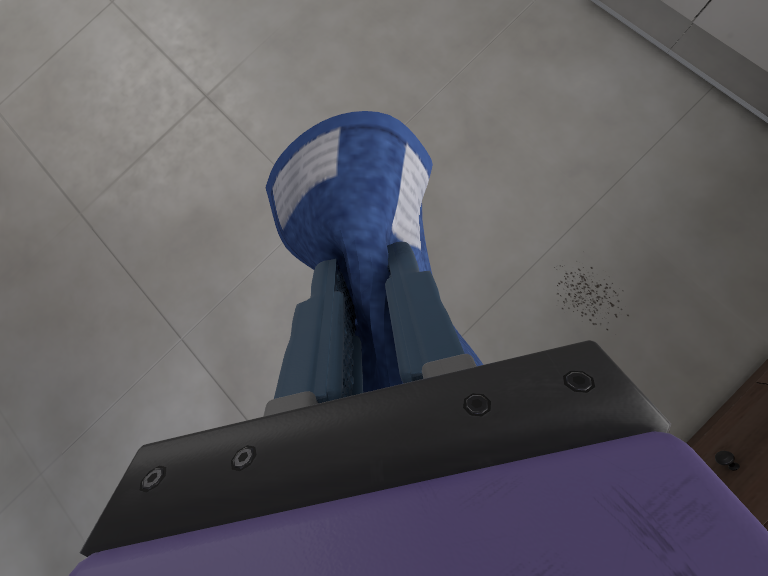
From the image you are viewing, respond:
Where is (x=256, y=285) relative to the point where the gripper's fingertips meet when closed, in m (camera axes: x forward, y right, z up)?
(0.922, -0.397, 0.003)

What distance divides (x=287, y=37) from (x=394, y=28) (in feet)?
1.24

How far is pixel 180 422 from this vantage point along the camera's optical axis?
1.04 m

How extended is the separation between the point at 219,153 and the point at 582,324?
4.171 feet

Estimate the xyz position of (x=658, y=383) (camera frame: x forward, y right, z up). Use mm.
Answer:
(919, 744, -259)

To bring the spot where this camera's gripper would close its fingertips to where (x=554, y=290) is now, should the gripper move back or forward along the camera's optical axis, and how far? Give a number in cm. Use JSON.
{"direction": "forward", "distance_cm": 82.8}

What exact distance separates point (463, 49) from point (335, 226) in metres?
1.28

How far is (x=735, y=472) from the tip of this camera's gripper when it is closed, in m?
0.99

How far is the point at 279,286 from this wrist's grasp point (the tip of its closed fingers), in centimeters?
96.9

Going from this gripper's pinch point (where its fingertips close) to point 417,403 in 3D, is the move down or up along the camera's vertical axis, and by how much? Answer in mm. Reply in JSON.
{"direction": "down", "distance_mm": 26}

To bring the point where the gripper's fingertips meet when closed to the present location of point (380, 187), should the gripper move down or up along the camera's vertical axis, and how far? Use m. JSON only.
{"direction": "up", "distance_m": 0.035}

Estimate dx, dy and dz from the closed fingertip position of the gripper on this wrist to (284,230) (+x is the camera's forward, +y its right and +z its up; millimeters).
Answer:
(30, -47, 27)

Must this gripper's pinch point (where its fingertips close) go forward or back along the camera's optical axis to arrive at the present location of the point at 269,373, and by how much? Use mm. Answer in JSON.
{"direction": "forward", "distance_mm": 877}

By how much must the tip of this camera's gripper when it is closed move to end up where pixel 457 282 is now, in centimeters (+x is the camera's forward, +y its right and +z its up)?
(85.9, 22.6, 1.2)

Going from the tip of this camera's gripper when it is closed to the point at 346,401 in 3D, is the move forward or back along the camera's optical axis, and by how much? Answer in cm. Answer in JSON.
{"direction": "back", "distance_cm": 8.6}

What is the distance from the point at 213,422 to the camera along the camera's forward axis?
102.5 centimetres

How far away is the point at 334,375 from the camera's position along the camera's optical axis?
0.292 feet

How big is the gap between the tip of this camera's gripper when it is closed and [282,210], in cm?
6.2

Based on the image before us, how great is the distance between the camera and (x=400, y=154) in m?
0.14

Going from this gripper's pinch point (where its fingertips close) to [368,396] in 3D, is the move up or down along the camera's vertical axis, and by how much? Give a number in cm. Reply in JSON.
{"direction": "down", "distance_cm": 2.6}
